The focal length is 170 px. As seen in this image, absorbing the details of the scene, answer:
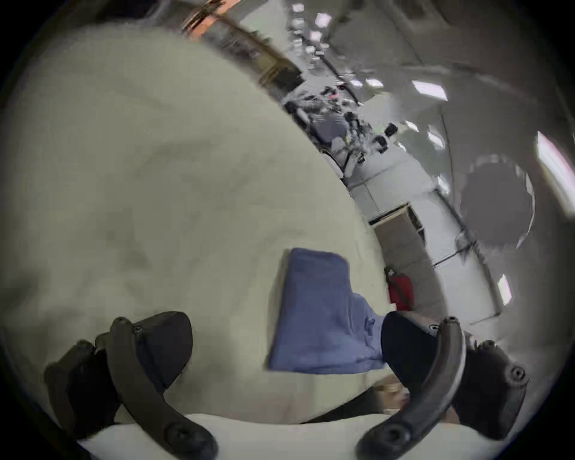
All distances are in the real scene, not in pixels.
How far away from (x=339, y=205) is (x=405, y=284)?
75.2 cm

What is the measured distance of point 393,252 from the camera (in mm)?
1129

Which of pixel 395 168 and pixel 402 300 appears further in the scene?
pixel 395 168

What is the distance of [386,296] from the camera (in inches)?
29.63

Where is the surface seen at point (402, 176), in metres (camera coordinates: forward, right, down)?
(2.765, 2.270, -1.071)

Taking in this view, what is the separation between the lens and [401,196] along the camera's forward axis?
2599 millimetres

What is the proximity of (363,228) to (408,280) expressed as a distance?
1.591 feet

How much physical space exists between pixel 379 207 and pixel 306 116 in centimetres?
235.7

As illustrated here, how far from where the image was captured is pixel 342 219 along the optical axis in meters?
0.528

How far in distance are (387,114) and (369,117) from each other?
0.646m

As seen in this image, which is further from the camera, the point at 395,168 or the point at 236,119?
the point at 395,168

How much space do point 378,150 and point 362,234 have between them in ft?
6.925

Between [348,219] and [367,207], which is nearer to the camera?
[348,219]

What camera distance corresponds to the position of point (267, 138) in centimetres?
32.4

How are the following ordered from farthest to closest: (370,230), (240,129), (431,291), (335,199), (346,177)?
1. (346,177)
2. (370,230)
3. (431,291)
4. (335,199)
5. (240,129)

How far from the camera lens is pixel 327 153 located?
2503mm

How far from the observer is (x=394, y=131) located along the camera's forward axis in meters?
2.008

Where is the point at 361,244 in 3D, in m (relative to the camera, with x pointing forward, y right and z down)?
(0.641, 0.297, 0.056)

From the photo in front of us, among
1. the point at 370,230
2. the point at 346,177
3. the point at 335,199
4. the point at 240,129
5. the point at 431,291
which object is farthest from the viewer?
the point at 346,177

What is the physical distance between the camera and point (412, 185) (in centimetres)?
252.4

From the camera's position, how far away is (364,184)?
3370mm

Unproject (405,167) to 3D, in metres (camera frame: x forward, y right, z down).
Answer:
(2.801, 2.420, -1.304)

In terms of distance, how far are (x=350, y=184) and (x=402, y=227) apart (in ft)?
8.911
